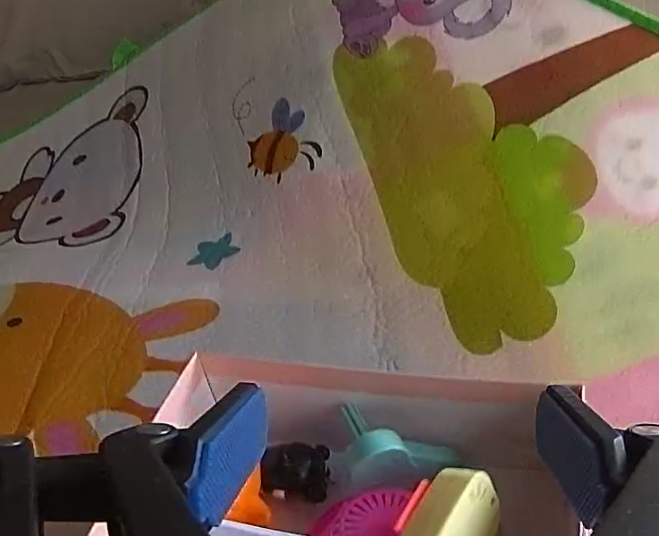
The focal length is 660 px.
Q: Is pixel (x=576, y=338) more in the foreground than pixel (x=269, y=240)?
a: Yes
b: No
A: a
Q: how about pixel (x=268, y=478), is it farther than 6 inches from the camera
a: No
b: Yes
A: b
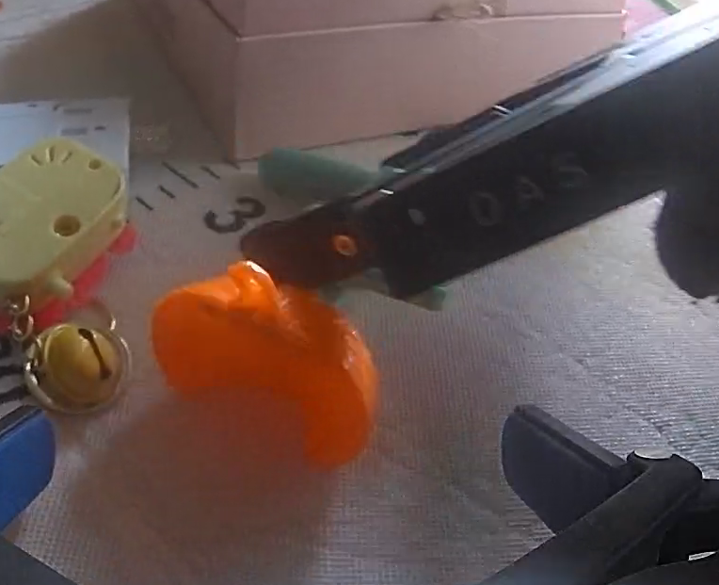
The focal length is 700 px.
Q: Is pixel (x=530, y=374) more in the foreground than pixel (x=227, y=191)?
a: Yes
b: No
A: a
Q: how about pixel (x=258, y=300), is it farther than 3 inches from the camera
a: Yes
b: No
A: a
